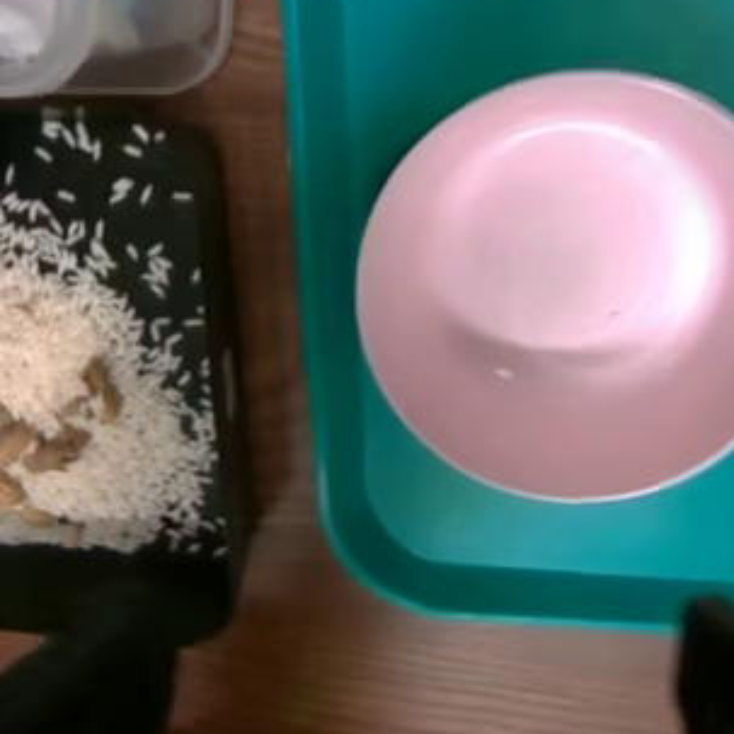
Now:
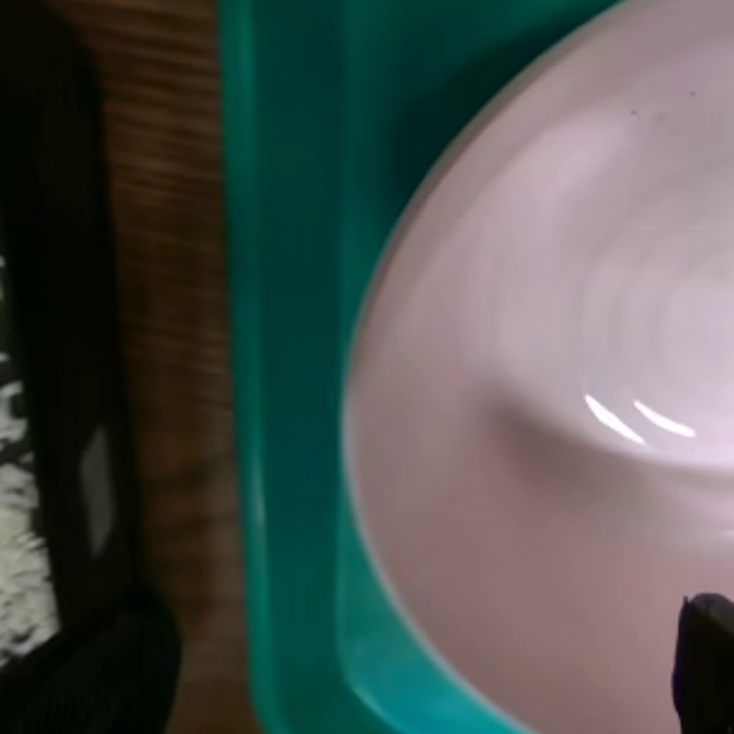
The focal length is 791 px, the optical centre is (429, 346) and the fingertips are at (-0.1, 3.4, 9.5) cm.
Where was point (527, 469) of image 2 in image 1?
[469, 356]
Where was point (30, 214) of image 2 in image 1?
[186, 235]
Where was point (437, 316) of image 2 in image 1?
[405, 267]
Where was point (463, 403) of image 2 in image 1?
[427, 319]
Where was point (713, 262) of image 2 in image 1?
[544, 231]
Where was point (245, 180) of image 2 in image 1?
[302, 205]
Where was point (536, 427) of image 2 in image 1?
[463, 329]
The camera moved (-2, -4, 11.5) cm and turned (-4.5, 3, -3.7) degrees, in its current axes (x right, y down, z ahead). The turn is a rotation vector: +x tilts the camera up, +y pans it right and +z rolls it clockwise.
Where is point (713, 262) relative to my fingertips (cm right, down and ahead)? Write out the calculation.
In image 1: (544, 231)
Lens distortion: small
With the camera's turn undone = (544, 231) rotated by (4.5, -3, 3.7) degrees = (513, 174)
Disparity in x = 513 − 713 = -200 px
Pixels from centre = 513 − 429 = 84 px
Depth = (focal length × move right − pixels from centre × move ahead) ÷ disparity = (791 × (-2) − 84 × 11.5) ÷ (-200) = (-1582 − 966) ÷ (-200) = -2548 ÷ (-200) = 12.7 cm
Right of the camera = (x − centre x) × depth ÷ focal length = (713 − 429) × 12.7 ÷ 791 = 4.6 cm
Down from the camera = (y − centre y) × depth ÷ focal length = (262 − 346) × 12.7 ÷ 791 = -1.3 cm
From the fingertips = (right, down, depth) − fingertips = (4.6, -1.3, 12.7) − (-0.1, 3.4, 9.5) = (4.7, -4.7, 3.2) cm
Between the fingers? no
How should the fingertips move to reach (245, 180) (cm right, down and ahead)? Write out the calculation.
In image 1: (302, 205)
Lens distortion: small
With the camera's turn undone = (302, 205) rotated by (4.5, -3, 3.7) degrees = (268, 129)
Disparity in y = 129 − 180 = -51 px
Pixels from centre = 129 − 346 = -217 px
Depth = (focal length × move down − pixels from centre × move ahead) ÷ disparity = (791 × (-4) − (-217) × 11.5) ÷ (-51) = (-3164 − (-2495.5)) ÷ (-51) = -668.5 ÷ (-51) = 13.1 cm
Right of the camera = (x − centre x) × depth ÷ focal length = (245 − 429) × 13.1 ÷ 791 = -3.0 cm
Down from the camera = (y − centre y) × depth ÷ focal length = (180 − 346) × 13.1 ÷ 791 = -2.7 cm
From the fingertips = (right, down, depth) − fingertips = (-3.0, -2.7, 13.1) − (-0.1, 3.4, 9.5) = (-2.9, -6.1, 3.6) cm
Between the fingers? no
